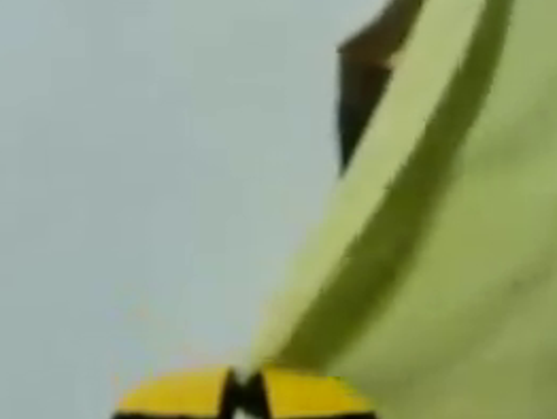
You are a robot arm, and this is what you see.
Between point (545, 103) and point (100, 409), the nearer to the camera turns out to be point (545, 103).
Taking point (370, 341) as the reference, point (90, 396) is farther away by 3.3 cm.
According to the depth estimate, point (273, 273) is 15.9 cm from the camera.
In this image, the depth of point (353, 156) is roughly 15.5 cm.
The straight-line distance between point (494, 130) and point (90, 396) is 18.6 cm.
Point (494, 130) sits 14.3 cm from the camera.
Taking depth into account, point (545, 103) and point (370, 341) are 10.3 cm apart.
